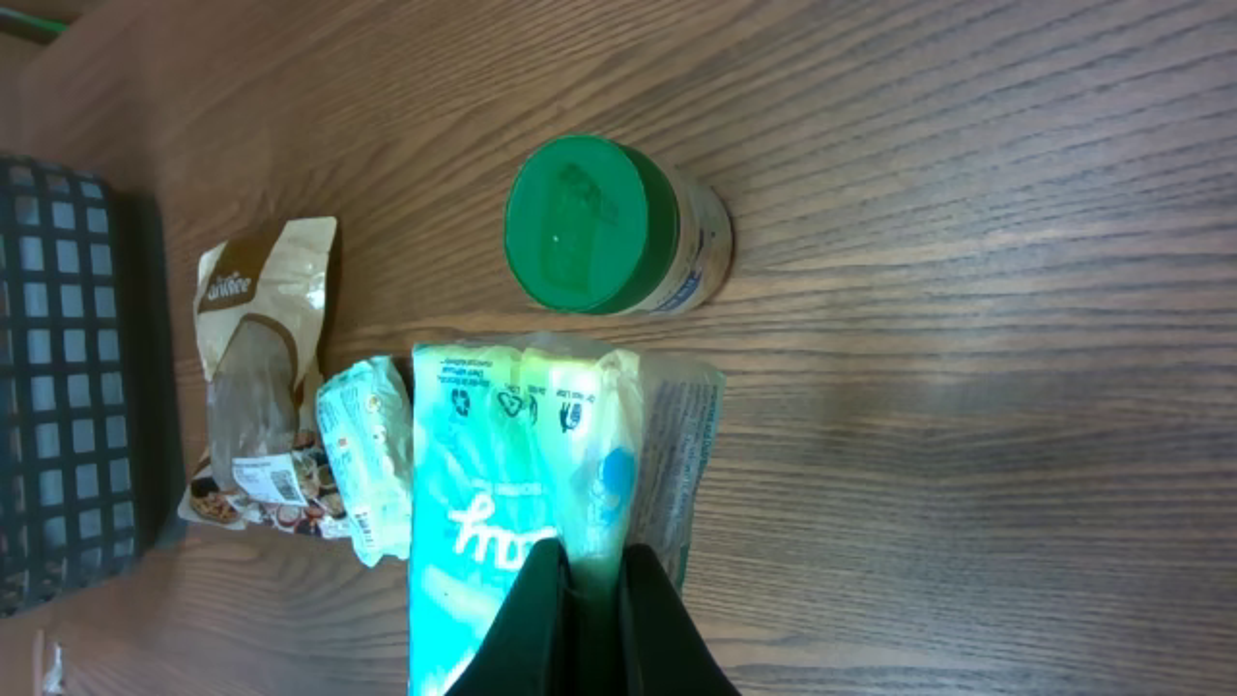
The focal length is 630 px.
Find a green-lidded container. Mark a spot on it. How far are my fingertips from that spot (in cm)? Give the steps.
Where the fingertips would meet: pixel (611, 575), depth ≈ 9.5 cm
Green-lidded container: pixel (621, 242), depth ≈ 22.0 cm
Ahead = object depth - fingertip depth = 22.0 - 9.5 = 12.5 cm
Right of the fingertips ≈ 0.3 cm
Down from the fingertips ≈ -7.1 cm
Straight-line distance = sqrt(ahead^2 + right^2 + down^2) = sqrt(12.5^2 + 0.3^2 + (-7.1)^2) = 14.4 cm
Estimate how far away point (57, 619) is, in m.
0.740
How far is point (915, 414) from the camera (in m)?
0.247
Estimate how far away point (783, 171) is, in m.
0.271
